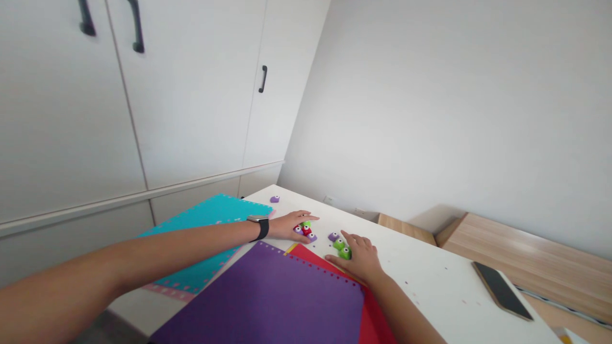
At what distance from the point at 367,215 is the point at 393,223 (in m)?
0.197

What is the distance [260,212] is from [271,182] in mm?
729

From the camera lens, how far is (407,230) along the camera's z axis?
966mm

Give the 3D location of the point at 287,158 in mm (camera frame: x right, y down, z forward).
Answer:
(-133, -140, 1188)

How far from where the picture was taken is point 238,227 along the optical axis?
362 mm

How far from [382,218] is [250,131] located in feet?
3.755

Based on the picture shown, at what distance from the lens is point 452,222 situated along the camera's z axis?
908 millimetres

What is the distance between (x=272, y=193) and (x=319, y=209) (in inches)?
8.93

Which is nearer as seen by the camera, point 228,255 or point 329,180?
point 228,255

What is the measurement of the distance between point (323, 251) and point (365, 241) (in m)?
0.128

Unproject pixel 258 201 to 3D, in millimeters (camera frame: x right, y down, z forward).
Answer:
(-182, 152, 641)

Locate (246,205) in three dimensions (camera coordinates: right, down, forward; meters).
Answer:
(-0.203, 0.154, 0.578)

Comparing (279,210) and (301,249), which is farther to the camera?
(279,210)

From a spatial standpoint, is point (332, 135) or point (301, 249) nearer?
point (301, 249)

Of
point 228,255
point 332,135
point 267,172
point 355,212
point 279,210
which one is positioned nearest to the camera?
point 228,255

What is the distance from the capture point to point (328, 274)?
368mm

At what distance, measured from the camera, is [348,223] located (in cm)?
55.9

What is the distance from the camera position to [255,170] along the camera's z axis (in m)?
1.005

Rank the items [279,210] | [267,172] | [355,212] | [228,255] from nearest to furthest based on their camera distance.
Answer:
[228,255] → [279,210] → [267,172] → [355,212]

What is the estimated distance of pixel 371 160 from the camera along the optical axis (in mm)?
1220

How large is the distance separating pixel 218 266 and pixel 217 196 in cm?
29.6

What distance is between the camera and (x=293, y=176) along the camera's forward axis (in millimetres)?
1261

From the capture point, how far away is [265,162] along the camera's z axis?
1041 mm
